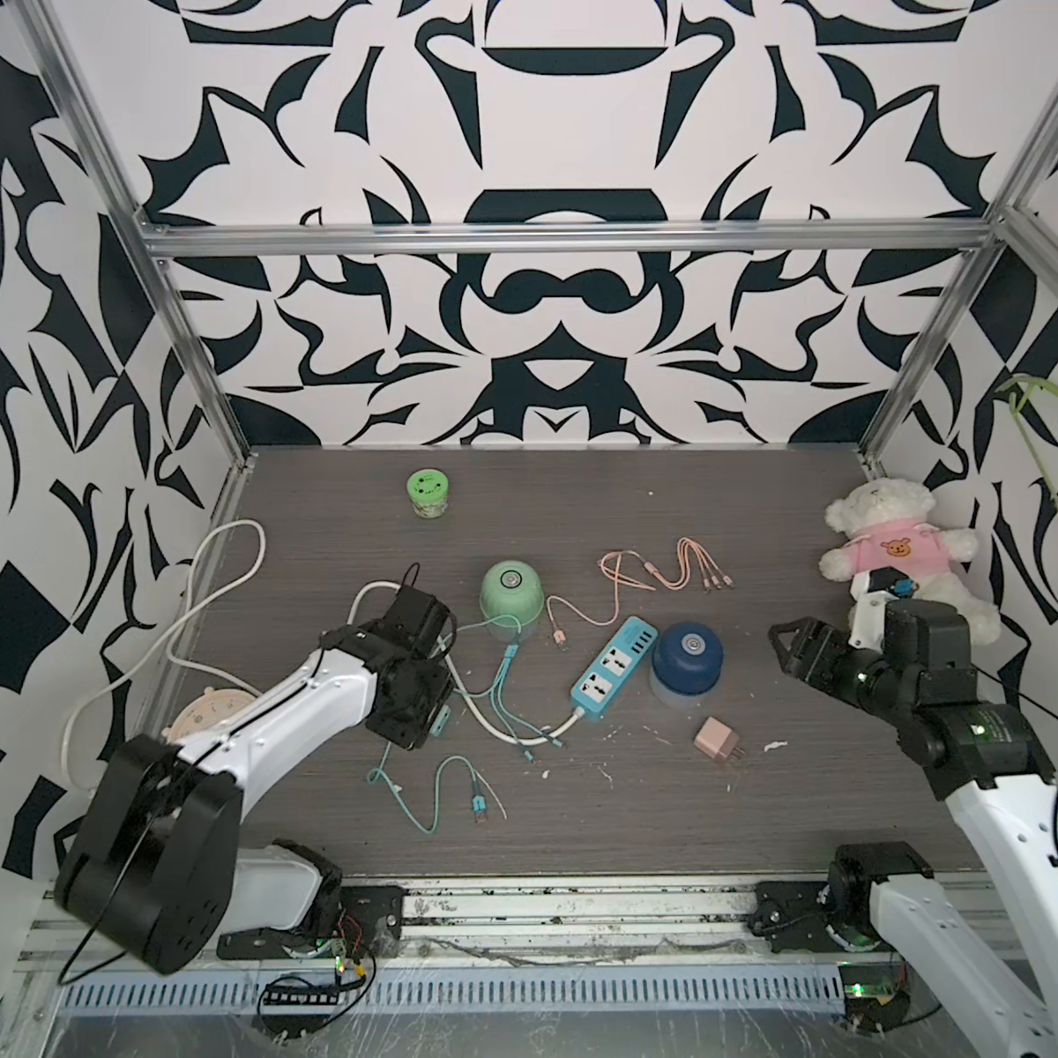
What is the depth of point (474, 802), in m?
0.832
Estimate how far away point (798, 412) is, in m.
1.214
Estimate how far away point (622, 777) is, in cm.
86.1
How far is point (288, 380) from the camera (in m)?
1.143
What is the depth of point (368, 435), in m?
1.245
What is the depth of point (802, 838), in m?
0.817
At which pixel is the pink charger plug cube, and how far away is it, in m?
(716, 739), 0.865 m
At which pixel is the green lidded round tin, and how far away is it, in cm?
(428, 490), 109.9 cm
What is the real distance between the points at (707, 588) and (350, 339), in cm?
69.7
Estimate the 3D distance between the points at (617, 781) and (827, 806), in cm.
27.4
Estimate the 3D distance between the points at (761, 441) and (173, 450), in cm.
102.2
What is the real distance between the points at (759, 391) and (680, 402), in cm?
13.8
